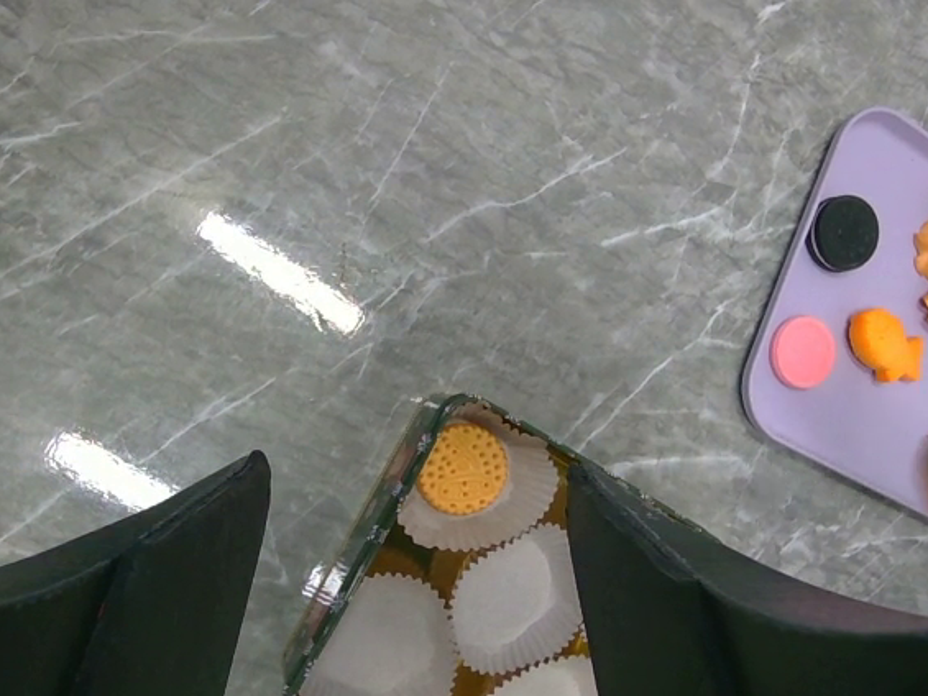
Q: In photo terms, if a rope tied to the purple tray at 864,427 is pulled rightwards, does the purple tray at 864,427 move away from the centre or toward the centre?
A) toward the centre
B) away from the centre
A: B) away from the centre
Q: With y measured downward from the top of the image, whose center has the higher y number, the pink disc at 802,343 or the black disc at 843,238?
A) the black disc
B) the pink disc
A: B) the pink disc
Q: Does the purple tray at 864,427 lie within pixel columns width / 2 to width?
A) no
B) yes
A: B) yes
